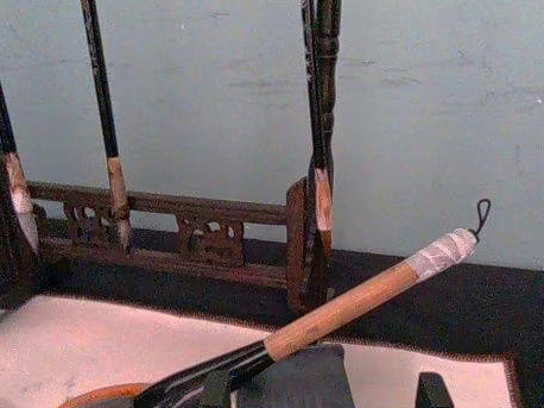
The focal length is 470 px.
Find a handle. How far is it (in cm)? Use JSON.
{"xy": [456, 244], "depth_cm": 22.5}
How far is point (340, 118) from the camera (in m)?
0.427
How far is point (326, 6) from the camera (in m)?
0.242
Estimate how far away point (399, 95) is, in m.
0.407
